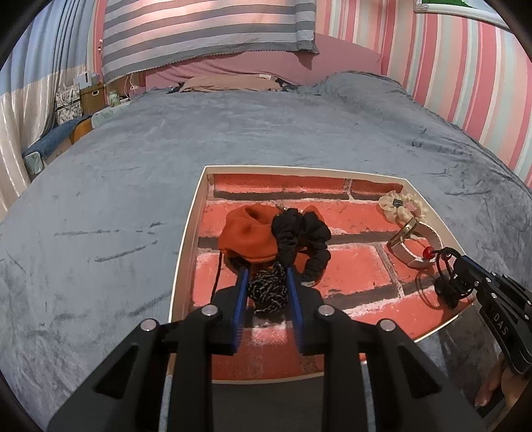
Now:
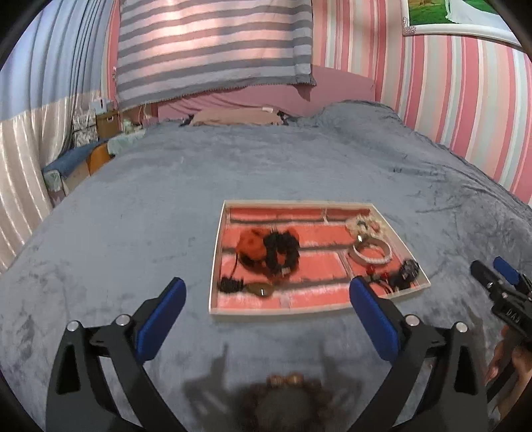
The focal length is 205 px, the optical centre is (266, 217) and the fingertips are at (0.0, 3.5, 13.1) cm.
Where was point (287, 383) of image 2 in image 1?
out of view
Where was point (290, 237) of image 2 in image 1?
[318, 221]
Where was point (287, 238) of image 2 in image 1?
[313, 222]
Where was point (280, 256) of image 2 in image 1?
[300, 255]
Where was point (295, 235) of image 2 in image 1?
[321, 218]
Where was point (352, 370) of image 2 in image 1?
out of view
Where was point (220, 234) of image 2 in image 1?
[196, 215]
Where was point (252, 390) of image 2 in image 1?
out of view
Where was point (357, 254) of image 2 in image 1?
[404, 247]
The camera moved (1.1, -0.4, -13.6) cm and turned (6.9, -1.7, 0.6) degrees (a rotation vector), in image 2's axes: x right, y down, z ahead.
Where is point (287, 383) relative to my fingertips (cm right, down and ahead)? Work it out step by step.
Same point in image 1: out of view, so can't triangulate
Depth by eye: about 16.3 cm
Right of the camera: about 2.2 cm
Down from the camera: about 17.5 cm
From the fingertips = (right, down, depth) - fingertips = (2.2, 17.5, 16.3) - (0.0, 3.5, 13.1) = (2.2, 14.0, 3.2) cm
Between the fingers? no
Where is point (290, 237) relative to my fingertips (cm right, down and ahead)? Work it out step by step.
Same point in image 1: (318, 221)
Lens distortion: small
Without the rotation = (318, 221) rotated by (-6.9, 1.7, -0.6) degrees = (325, 245)
Shift in x = 325 - 290 = 35 px
Pixels from centre = 325 - 266 = 59 px
Depth = (focal length * move right - pixels from centre * move ahead) / shift = (205 * 1.1 - 59 * (-13.6)) / 35 = (225.5 - (-802.4)) / 35 = 1027.9 / 35 = 29.4 cm
Right of the camera = (x - centre x) * depth / focal length = (290 - 266) * 29.4 / 205 = 3.4 cm
Down from the camera = (y - centre y) * depth / focal length = (237 - 217) * 29.4 / 205 = 2.9 cm
From the fingertips = (right, down, depth) - fingertips = (3.4, 2.9, 29.4) - (0.0, 3.5, 13.1) = (3.4, -0.6, 16.3) cm
Between the fingers? no
